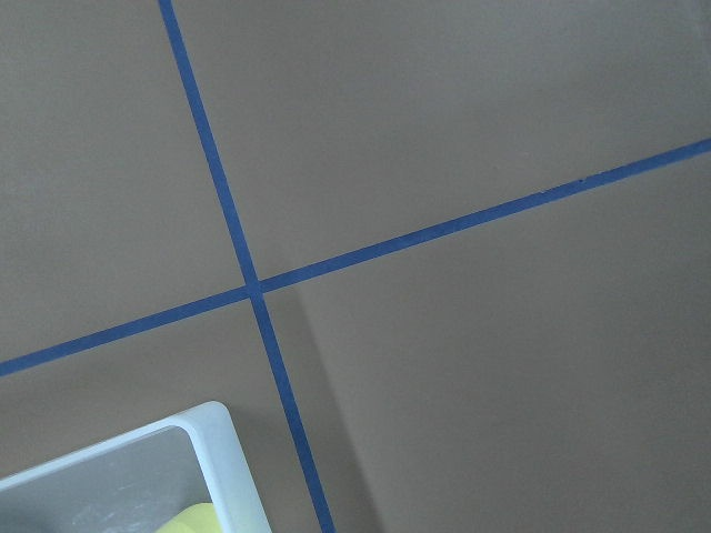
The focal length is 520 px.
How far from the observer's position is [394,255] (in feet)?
1.298

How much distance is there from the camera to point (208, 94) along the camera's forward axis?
0.400 metres

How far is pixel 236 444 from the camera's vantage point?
1.215 feet

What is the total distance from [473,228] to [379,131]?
0.104 meters

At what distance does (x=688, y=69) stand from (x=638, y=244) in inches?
5.78

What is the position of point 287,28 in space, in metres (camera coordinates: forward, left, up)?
(0.404, 0.054, 0.189)

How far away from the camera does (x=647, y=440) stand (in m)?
0.390

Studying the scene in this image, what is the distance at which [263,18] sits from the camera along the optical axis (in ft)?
1.326

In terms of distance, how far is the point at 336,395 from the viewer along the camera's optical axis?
15.33 inches

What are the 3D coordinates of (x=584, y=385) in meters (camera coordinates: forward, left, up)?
(0.392, -0.174, -0.088)

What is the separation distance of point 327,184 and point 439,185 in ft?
0.284

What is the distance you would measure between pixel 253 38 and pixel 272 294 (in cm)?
20.1

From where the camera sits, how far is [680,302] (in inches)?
15.61

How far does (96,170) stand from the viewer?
1.298 feet

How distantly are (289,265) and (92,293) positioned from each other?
150mm

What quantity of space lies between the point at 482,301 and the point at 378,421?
0.120 meters

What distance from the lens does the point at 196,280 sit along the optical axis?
0.392 m

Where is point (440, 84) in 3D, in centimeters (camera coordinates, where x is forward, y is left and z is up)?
(40.3, -6.6, 14.4)
